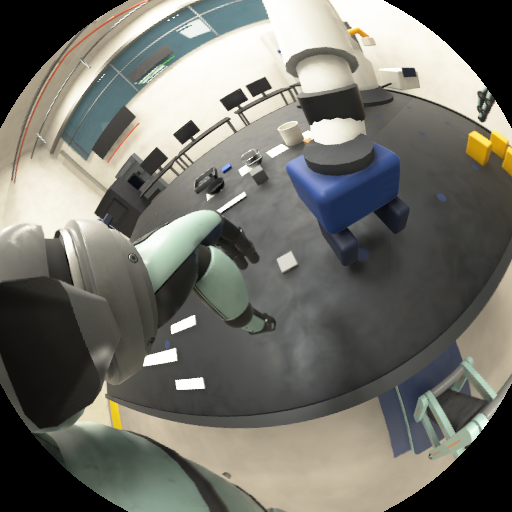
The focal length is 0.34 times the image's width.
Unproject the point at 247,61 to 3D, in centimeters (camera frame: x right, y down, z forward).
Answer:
(-21.5, -493.1, 232.7)

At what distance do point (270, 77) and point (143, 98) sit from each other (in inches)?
132.37

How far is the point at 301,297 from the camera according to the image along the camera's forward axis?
33.6cm

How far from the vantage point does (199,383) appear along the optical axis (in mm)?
335

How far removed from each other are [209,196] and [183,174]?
2.857ft

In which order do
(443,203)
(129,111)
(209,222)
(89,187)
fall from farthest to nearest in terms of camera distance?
(89,187)
(129,111)
(443,203)
(209,222)

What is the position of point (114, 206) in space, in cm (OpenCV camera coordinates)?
(-244.4, -85.5, 218.3)

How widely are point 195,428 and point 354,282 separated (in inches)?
68.63

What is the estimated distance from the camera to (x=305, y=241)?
0.40 meters

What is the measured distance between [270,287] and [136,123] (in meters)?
5.42

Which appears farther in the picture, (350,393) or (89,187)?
(89,187)

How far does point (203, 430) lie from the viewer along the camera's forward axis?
2.845 ft

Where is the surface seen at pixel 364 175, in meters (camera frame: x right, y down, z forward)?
(0.139, -0.103, 0.174)

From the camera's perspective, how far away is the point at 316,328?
0.951 feet

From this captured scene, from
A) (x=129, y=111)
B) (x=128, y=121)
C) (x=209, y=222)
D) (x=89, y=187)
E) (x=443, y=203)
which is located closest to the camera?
(x=209, y=222)

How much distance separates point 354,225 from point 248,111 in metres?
5.01

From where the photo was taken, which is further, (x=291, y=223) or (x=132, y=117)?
(x=132, y=117)

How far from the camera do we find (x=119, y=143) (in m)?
3.01

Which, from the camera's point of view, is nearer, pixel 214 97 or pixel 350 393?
pixel 350 393

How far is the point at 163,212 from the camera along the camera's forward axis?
3.564ft

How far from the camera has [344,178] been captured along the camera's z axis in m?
0.18

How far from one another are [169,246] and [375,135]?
78.3cm

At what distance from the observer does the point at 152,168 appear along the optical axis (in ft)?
7.91
